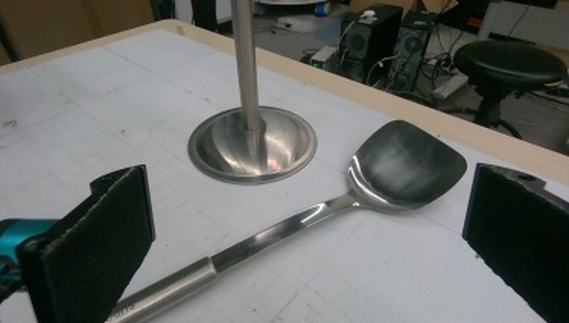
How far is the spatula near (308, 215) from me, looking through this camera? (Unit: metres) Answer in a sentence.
The spatula near (308, 215) is at a depth of 0.279m.
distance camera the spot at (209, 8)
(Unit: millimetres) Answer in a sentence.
From the lens, the spot at (209, 8) is about 1446mm away.
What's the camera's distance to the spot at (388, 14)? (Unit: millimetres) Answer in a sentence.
From the viewpoint of this photo, the spot at (388, 14) is 1723mm away.
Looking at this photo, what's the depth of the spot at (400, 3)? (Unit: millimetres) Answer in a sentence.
The estimated depth of the spot at (400, 3) from the camera is 2342mm.
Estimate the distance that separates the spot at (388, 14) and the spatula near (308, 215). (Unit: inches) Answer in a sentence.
The direct distance between the spot at (388, 14) and the spatula near (308, 215) works out to 68.1in.
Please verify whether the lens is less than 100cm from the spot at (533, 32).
Nope.
